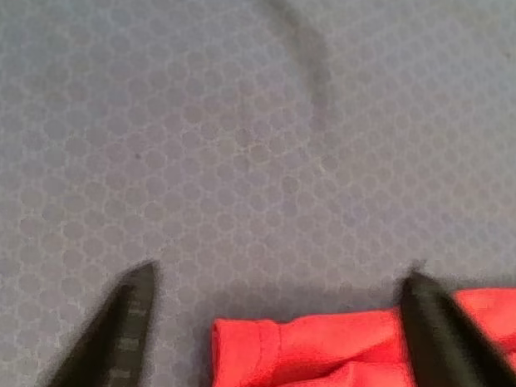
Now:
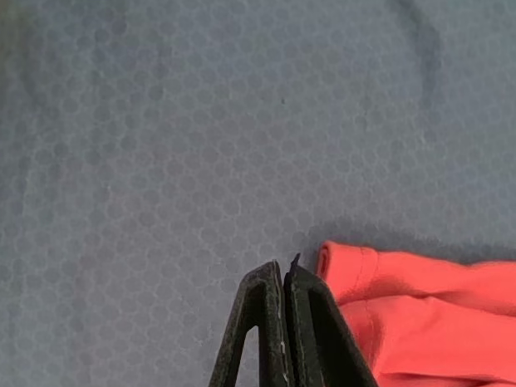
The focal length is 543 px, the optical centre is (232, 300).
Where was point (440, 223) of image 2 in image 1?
[353, 266]
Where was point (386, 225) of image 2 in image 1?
[289, 282]
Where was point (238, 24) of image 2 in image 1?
[62, 65]
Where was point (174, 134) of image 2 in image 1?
[0, 224]
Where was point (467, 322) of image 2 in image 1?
[394, 381]
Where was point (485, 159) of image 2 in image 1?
[396, 179]
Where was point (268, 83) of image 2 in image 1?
[115, 135]
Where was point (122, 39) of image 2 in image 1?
out of view
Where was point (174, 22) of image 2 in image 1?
out of view
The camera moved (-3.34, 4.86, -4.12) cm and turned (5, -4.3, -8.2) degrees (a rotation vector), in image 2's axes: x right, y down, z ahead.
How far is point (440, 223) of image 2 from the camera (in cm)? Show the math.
Same point in image 1: (353, 266)
Lens distortion: small
With the camera's turn undone = (353, 266) rotated by (-5, 4.3, 8.2) degrees = (397, 334)
Disparity in y = 334 - 223 = 111 px
Pixels from centre = 334 - 300 = 34 px
Depth = (focal length * move down - pixels from centre * move ahead) / disparity = (543 * 4.86 - 34 * (-4.12)) / 111 = (2638.98 - (-140.08)) / 111 = 2779.06 / 111 = 25.0 cm
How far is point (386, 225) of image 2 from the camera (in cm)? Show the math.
Same point in image 1: (289, 282)
Lens distortion: small
With the camera's turn undone = (289, 282) rotated by (-5, 4.3, 8.2) degrees = (329, 341)
Disparity in y = 341 - 225 = 116 px
Pixels from centre = 341 - 300 = 41 px
Depth = (focal length * move down - pixels from centre * move ahead) / disparity = (543 * 4.86 - 41 * (-4.12)) / 116 = (2638.98 - (-168.92)) / 116 = 2807.9 / 116 = 24.2 cm
